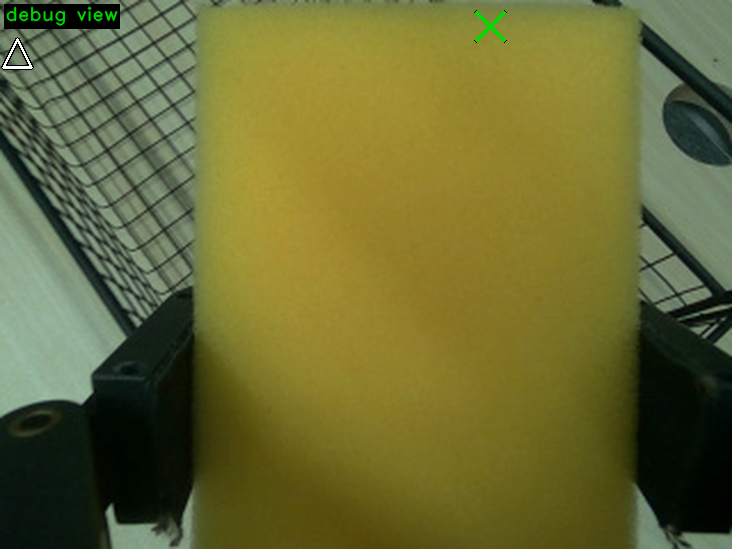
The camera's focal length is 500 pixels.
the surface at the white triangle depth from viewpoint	24.7 centimetres.
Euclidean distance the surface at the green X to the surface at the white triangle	27.6 centimetres.
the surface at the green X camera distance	6.9 centimetres.
